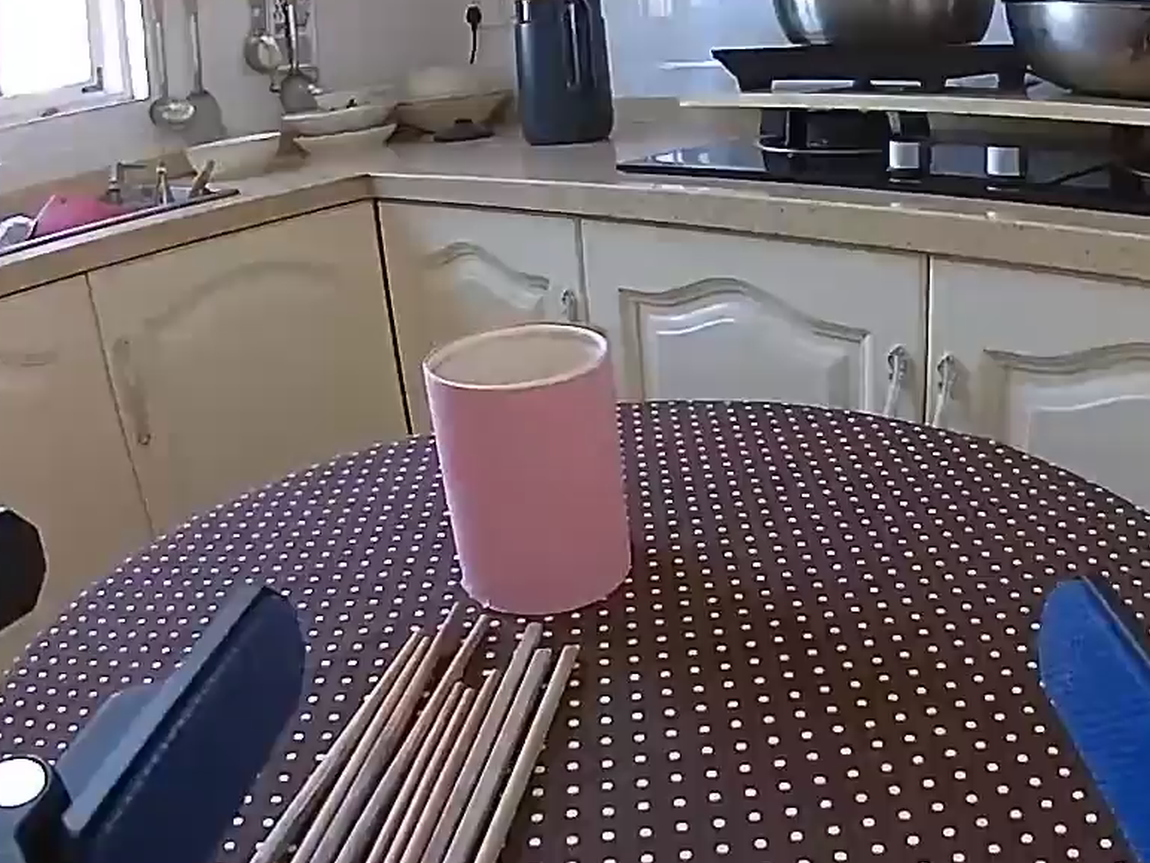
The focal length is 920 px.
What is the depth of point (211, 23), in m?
1.506
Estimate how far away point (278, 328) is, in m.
1.155
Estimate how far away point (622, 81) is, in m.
1.690
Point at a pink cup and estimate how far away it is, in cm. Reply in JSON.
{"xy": [522, 406], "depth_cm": 36.5}
